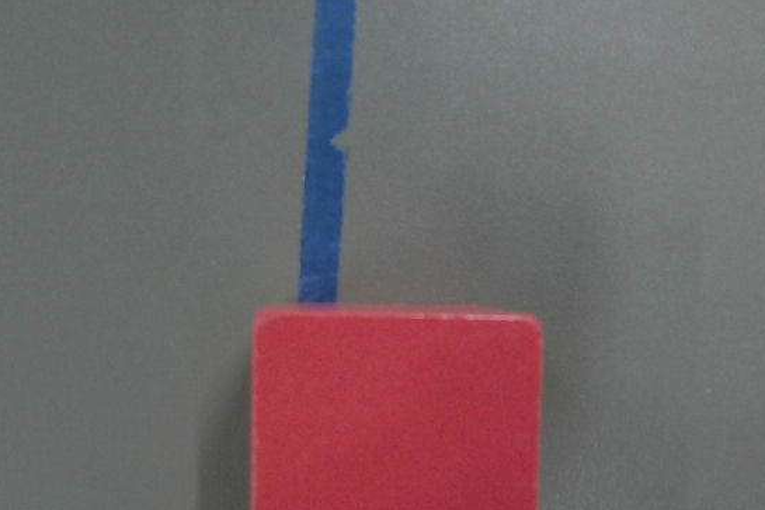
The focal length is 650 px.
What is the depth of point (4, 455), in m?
0.17
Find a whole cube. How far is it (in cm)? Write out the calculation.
Position in the image: (395, 447)
Opposite edges: (253, 445), (538, 449)
Size in pixels = sqrt((538 - 253)**2 + (449 - 445)**2) = 285 px
Physical size ~ 5.1 cm
Distance = focal length * physical size / size in pixels = 650 * 5.1 / 285 = 11.6 cm
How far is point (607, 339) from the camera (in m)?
0.16
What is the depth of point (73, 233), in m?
0.16
